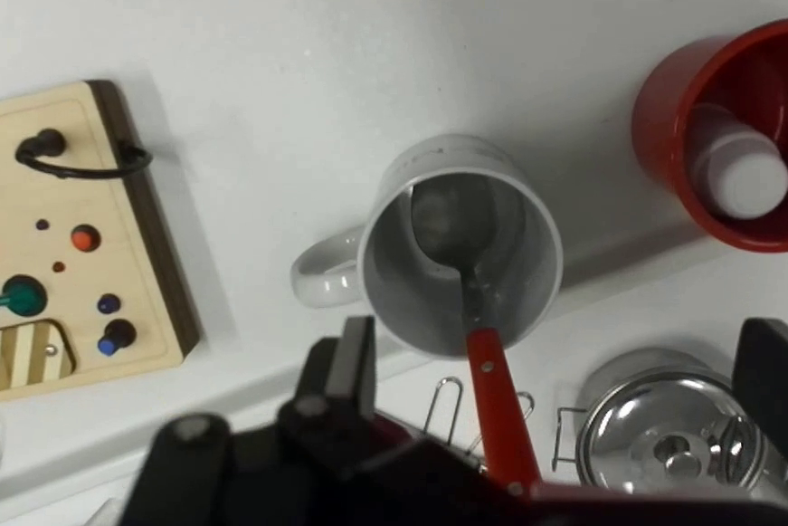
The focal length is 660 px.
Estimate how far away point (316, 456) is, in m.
0.11
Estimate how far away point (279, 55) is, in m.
0.33
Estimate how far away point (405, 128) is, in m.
0.34
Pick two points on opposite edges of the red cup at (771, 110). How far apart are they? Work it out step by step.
Actual size ≈ 8.8 cm
Edges: (769, 23), (775, 252)
Apparent size = √((775 − 769)² + (252 − 23)²) = 229 px
